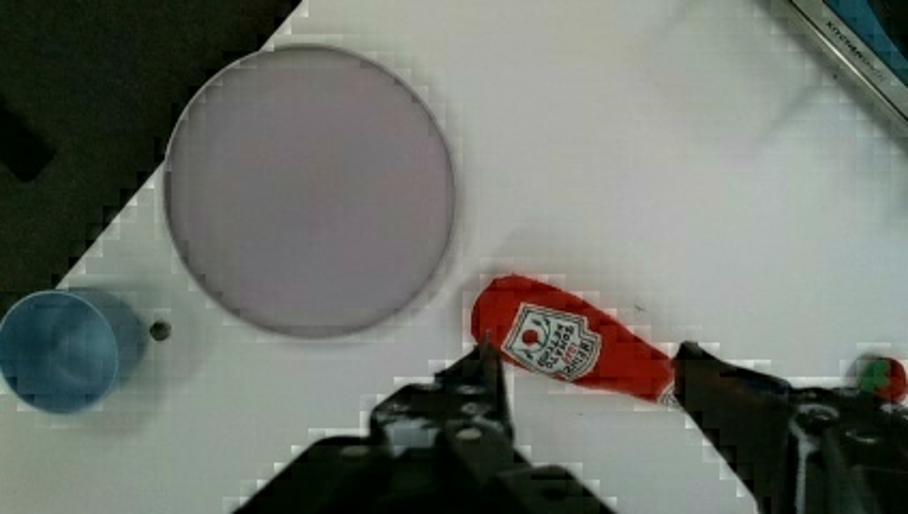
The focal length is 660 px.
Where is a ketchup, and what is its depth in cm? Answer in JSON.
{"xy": [568, 345], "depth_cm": 55.3}
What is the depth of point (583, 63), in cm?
58.7
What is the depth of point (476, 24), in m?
0.576
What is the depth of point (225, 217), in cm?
54.7
